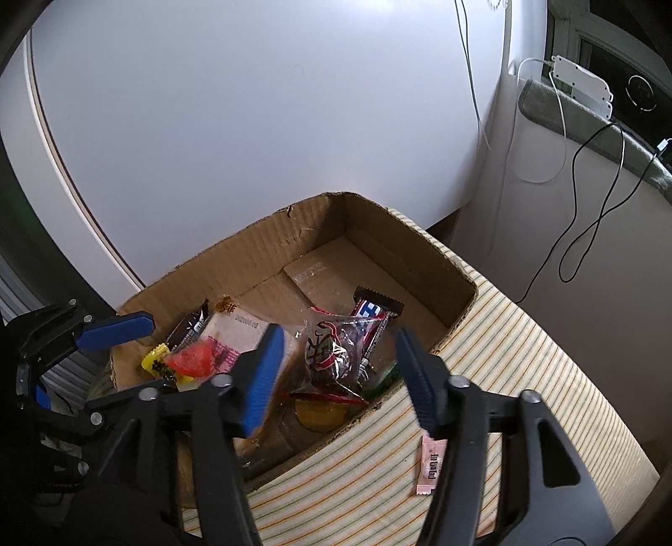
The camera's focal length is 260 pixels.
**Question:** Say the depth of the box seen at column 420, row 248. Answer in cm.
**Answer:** Depth: 20.1 cm.

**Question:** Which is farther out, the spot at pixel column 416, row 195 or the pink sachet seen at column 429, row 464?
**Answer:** The spot at pixel column 416, row 195 is farther.

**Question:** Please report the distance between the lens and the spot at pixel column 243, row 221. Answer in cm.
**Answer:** It's about 23.7 cm away.

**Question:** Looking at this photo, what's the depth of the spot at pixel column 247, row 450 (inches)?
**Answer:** The camera is 5.7 in from the spot at pixel column 247, row 450.

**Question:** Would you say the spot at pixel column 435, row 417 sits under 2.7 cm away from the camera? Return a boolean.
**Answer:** false

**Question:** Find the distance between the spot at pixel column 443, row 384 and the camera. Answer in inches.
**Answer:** I'd say 2.9 in.

